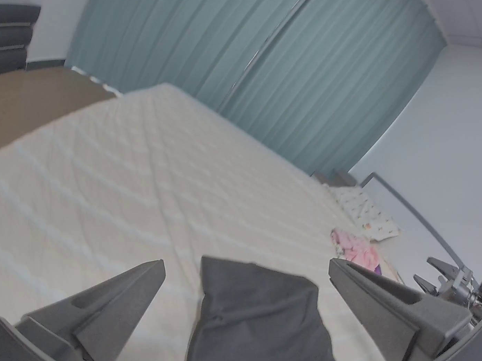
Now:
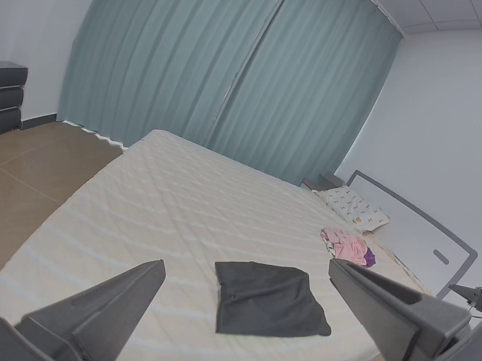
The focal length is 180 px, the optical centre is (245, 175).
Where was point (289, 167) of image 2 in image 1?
[303, 154]
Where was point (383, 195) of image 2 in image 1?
[397, 205]
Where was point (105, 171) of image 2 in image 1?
[86, 111]
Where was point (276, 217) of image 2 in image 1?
[286, 205]
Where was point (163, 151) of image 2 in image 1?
[167, 105]
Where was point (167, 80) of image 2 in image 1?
[189, 35]
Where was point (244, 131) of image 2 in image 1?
[263, 105]
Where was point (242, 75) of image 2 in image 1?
[272, 44]
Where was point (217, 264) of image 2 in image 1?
[204, 259]
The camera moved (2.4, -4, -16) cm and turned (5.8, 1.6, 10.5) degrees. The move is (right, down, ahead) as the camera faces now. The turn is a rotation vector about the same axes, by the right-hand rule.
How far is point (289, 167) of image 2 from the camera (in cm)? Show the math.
Match in image 1: (303, 154)
Lens distortion: small
Without the rotation = (303, 154) rotated by (-5.8, -1.6, -10.5) degrees = (294, 163)
Parallax in x = 294 - 289 = 5 px, too small to triangulate
Depth by eye ≈ 203.9 cm
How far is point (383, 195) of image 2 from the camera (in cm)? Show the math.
Match in image 1: (397, 205)
Lens distortion: too large to triangulate
Depth by eye ≈ 145.1 cm
